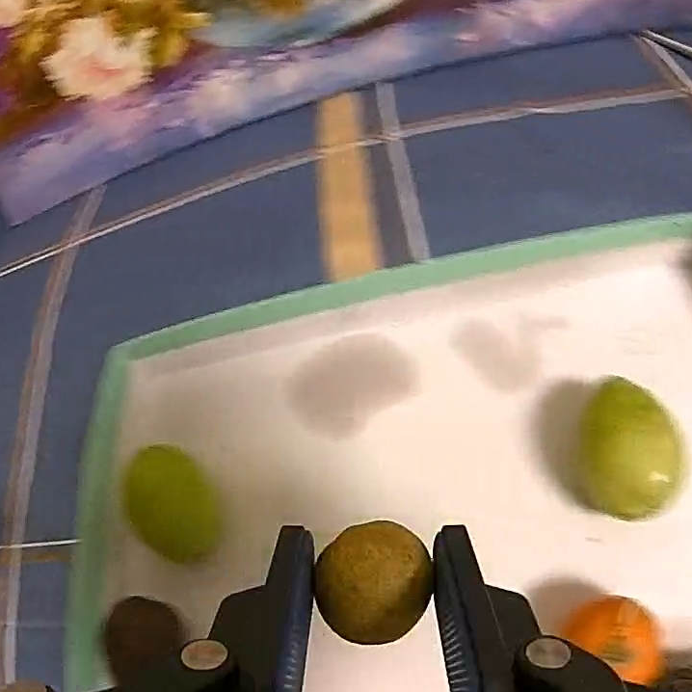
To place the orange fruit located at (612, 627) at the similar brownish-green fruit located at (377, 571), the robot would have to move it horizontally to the left in the image.
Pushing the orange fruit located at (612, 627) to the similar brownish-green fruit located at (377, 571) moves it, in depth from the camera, closer
